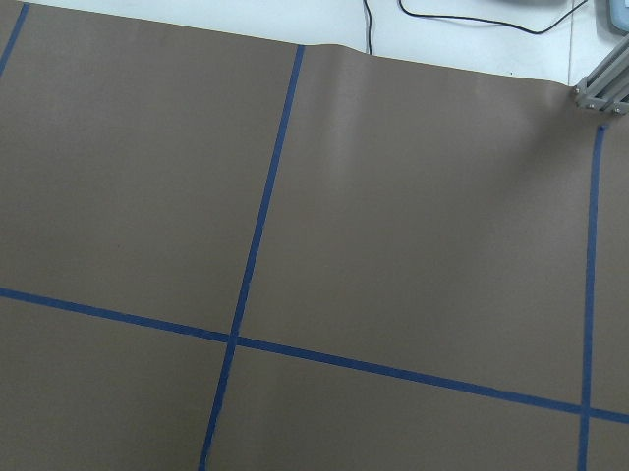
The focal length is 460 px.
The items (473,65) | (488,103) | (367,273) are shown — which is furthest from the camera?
(473,65)

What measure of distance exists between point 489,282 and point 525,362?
97 mm

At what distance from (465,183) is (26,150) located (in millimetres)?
563

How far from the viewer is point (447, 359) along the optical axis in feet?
1.703

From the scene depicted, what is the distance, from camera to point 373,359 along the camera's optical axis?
20.49 inches

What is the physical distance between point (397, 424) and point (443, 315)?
0.434 ft

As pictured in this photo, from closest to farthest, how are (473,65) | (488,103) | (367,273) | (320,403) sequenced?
(320,403), (367,273), (488,103), (473,65)

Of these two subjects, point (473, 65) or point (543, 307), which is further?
point (473, 65)

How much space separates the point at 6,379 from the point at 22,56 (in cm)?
42.8

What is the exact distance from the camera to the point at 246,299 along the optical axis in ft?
1.770

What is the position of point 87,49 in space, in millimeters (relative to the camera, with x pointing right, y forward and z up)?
(-311, 625, 259)

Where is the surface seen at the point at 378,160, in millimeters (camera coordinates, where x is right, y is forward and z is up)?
(81, 579, 99)

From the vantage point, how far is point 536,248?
547 mm

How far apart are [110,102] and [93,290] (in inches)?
9.86

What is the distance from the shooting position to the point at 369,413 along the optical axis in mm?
506

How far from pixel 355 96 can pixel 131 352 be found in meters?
0.420

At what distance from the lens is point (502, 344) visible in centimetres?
52.1

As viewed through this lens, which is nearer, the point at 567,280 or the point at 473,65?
the point at 567,280

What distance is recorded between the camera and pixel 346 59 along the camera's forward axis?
0.613 metres

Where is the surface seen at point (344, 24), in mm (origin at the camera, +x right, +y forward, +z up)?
(48, 749, 352)

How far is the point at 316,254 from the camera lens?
55.1cm

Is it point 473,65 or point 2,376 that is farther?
point 473,65

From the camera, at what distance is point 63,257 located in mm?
555
